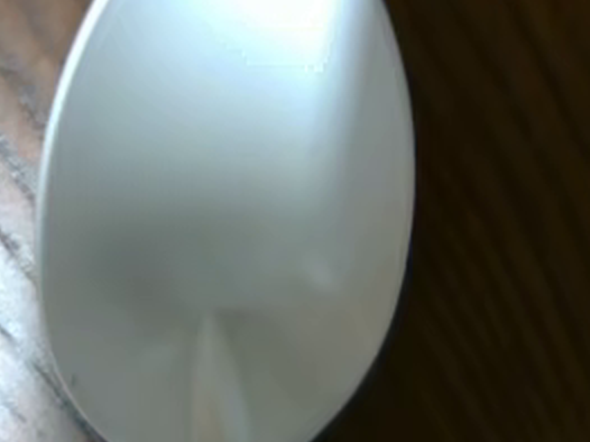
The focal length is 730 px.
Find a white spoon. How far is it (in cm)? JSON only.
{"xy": [225, 194], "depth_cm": 8.0}
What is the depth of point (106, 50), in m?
0.076
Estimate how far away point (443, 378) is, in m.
0.091
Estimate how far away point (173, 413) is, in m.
0.089
